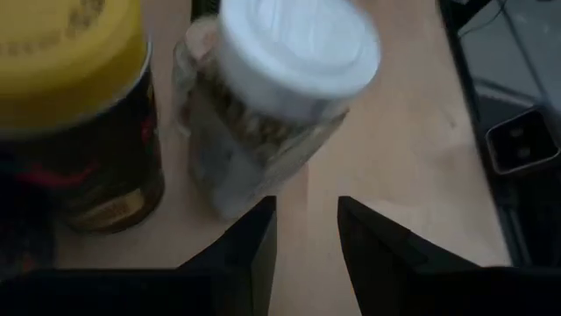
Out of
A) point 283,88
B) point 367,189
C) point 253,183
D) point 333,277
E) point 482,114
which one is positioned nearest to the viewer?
point 283,88

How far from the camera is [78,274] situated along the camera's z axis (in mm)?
35

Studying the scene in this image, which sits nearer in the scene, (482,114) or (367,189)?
(367,189)

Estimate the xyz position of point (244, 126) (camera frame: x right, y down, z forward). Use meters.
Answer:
(-0.011, -0.010, 0.081)

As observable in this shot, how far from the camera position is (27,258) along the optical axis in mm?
120

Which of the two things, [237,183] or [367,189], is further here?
[367,189]

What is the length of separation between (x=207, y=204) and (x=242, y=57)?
108 millimetres

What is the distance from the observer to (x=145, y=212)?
13.5 cm

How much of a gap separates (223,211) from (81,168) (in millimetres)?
79

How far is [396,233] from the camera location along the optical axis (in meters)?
0.074

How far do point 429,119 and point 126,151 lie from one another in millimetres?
240

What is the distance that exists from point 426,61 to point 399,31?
41 mm

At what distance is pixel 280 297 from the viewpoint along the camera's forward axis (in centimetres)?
14.8

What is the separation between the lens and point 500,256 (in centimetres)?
20.8

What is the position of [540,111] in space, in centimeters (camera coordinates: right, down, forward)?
(19.1, -3.7, 20.8)

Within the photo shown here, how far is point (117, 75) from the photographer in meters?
0.060

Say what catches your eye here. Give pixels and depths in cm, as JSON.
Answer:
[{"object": "white-lidded jar", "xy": [272, 104], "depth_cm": 7.1}, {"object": "yellow-lidded jar", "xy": [74, 114], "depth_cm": 5.7}]

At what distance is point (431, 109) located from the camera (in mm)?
252
